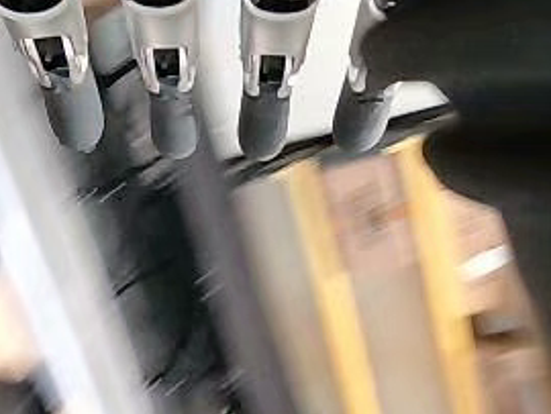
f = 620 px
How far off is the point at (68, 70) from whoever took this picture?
13.9 cm

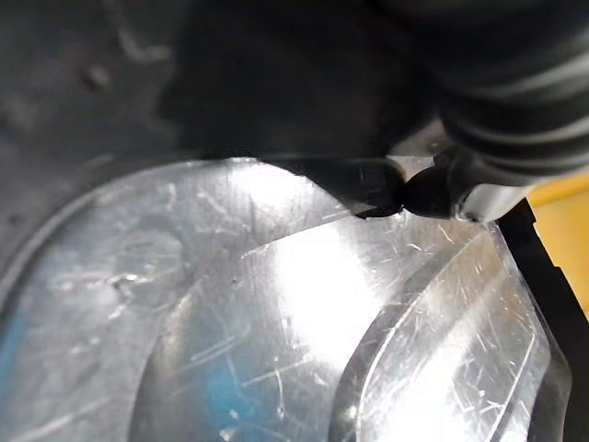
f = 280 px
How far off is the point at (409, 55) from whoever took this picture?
6.0 cm

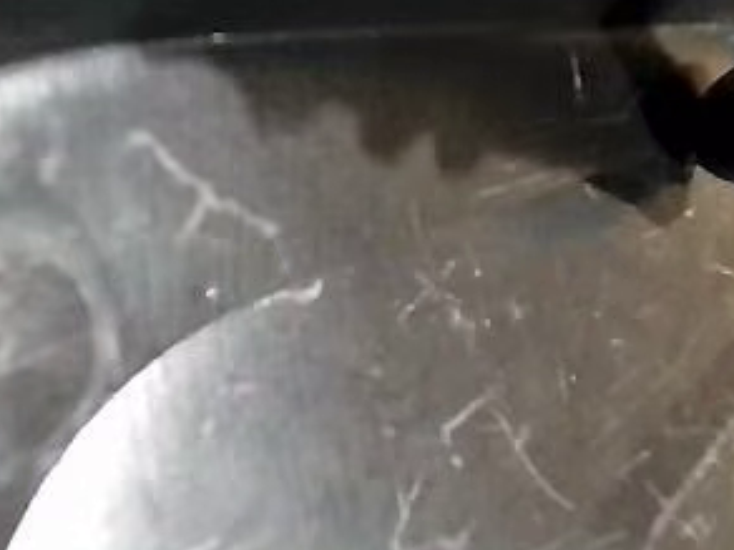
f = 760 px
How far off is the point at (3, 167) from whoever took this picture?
12.0 cm

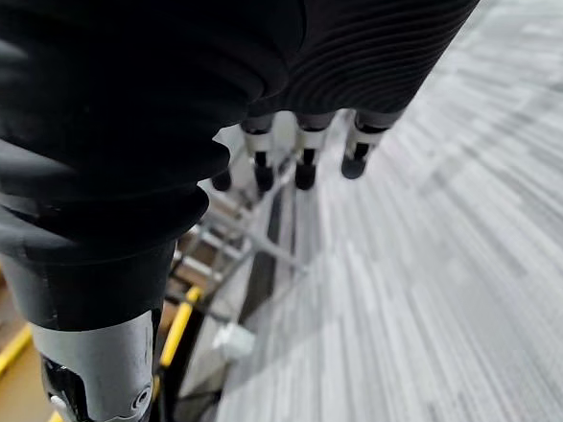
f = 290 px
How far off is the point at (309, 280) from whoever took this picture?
132.2 cm

